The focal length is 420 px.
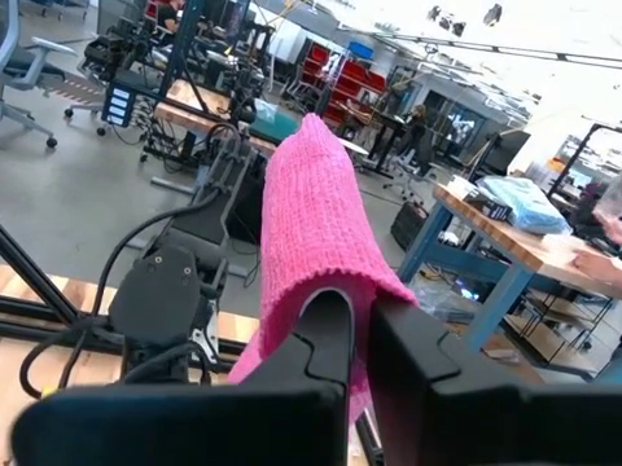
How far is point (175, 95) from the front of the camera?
2.177 metres

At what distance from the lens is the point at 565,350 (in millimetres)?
2276

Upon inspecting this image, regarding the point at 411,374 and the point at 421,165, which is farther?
the point at 421,165

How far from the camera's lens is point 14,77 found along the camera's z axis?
8.457 ft

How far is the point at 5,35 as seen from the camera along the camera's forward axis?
2.473 metres

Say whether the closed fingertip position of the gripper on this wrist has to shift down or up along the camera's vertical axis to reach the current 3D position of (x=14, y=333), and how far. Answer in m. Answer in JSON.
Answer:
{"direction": "down", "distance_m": 0.144}

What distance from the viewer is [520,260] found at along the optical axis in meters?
1.511

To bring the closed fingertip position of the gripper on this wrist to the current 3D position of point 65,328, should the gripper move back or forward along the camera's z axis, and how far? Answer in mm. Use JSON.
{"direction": "forward", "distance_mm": 600}

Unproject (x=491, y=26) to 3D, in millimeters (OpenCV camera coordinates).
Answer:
(2040, -2331, 4687)

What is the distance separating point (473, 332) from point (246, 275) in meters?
1.458

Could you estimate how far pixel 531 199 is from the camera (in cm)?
188.1

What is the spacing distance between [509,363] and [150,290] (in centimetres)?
195.1

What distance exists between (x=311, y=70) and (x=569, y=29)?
281.2 centimetres

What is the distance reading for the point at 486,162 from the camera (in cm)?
408.0

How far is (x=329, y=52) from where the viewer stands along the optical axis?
5.238m

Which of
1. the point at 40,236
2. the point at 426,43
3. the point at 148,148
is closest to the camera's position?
the point at 40,236

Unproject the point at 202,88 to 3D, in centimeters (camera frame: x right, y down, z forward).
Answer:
(-67.6, -90.3, 260.9)

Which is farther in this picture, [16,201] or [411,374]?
[16,201]

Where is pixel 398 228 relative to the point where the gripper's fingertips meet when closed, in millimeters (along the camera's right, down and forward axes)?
(874, -64, 4136)

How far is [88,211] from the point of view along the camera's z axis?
8.071ft

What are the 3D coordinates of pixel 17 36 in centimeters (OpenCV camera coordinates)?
(-179.4, -119.9, 252.6)

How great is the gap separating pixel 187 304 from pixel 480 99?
5525mm

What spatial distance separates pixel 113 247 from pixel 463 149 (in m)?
4.483

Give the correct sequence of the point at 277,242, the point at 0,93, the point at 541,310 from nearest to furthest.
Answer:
the point at 277,242, the point at 541,310, the point at 0,93

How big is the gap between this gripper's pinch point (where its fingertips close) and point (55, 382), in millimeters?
690

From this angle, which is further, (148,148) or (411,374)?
(148,148)

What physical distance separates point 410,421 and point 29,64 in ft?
10.977
